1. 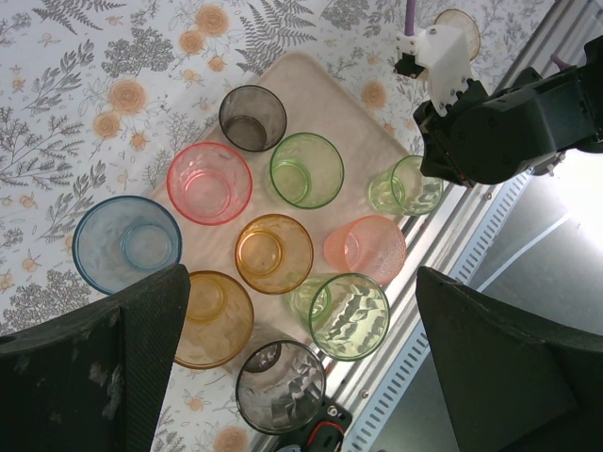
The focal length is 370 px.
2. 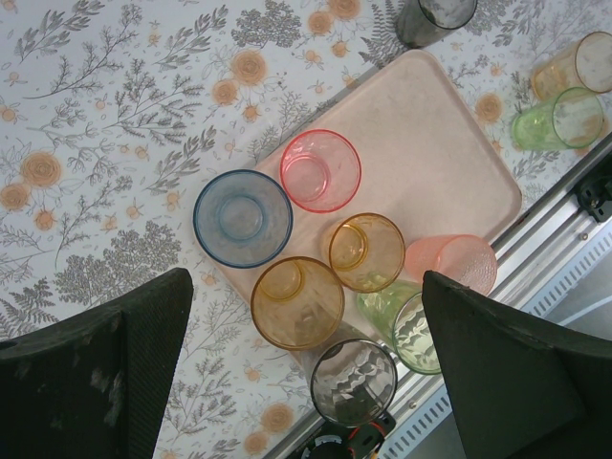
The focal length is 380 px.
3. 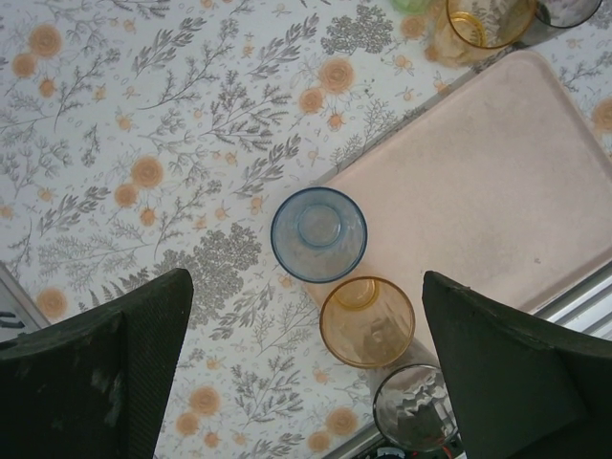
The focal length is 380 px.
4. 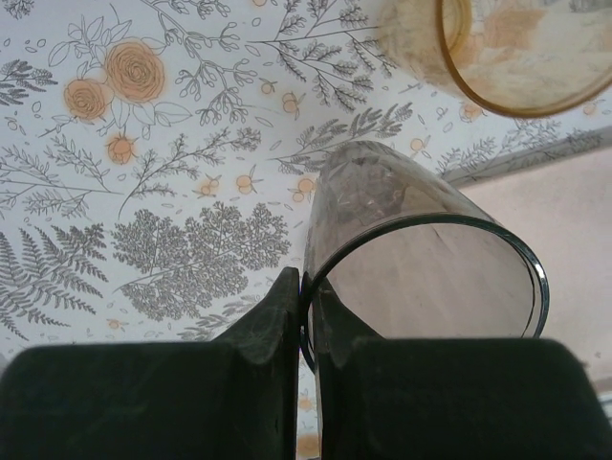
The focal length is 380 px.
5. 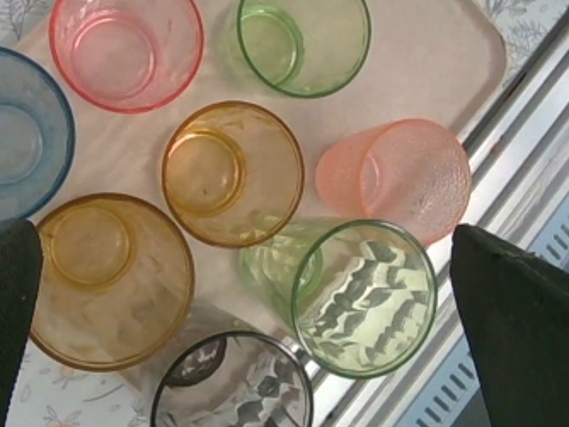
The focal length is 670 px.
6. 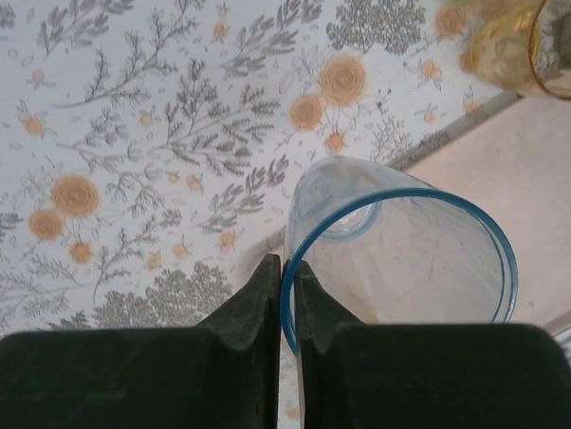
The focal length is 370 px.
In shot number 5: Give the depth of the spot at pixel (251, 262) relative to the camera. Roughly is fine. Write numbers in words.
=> seventeen inches
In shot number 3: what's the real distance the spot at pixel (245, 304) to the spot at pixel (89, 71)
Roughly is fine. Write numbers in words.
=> fourteen inches
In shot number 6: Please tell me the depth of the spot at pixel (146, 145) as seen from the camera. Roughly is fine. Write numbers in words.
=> thirteen inches
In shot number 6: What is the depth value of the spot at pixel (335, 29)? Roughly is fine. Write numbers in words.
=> twelve inches
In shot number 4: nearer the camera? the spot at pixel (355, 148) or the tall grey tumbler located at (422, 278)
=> the tall grey tumbler located at (422, 278)
